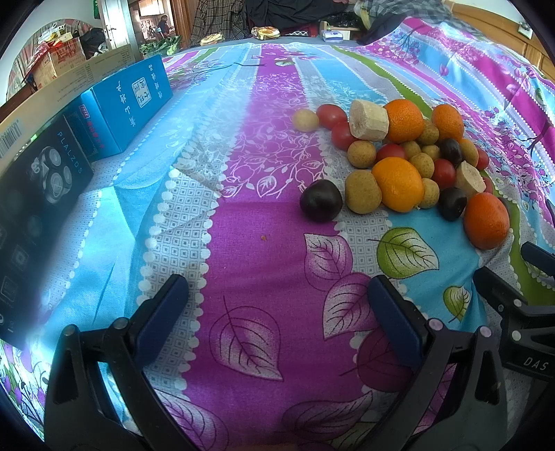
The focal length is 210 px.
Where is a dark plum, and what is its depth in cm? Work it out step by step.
Pixel: (321, 200)
Opposite edges: (305, 216), (337, 188)
Size in the image = √((337 − 305)² + (216 − 188)²) = 43 px
True size ≈ 2.5 cm
Distance = focal length × true size ÷ size in the image = 210 × 2.5 ÷ 43 = 12.2 cm
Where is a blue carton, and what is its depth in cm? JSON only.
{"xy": [128, 104], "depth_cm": 17.6}
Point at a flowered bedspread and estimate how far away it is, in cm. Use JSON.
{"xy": [256, 215], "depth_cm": 12.8}
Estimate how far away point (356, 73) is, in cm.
32.6
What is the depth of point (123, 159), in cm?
16.9
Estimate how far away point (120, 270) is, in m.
0.102
